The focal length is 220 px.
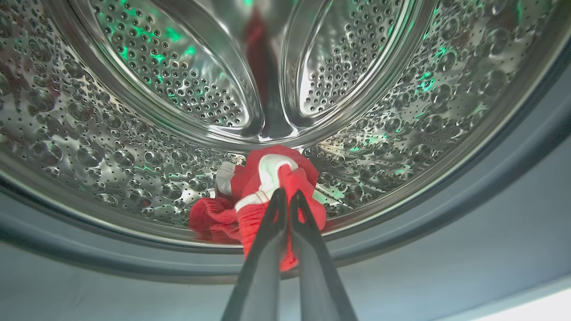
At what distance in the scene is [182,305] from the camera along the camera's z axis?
125mm

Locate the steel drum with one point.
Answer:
[134, 111]

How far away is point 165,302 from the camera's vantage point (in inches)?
4.85

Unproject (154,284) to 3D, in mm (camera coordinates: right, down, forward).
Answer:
(-79, 69, 129)

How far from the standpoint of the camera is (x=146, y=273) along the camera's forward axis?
13.2 centimetres

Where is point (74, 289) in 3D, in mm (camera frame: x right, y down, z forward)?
(-114, 64, 112)

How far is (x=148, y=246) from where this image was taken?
0.141 m

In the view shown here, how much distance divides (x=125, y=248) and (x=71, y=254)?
2.8 cm

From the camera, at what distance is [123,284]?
0.407 feet

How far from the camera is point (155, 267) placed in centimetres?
13.5

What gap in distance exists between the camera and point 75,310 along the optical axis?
0.106 meters

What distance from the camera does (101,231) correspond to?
0.442 ft
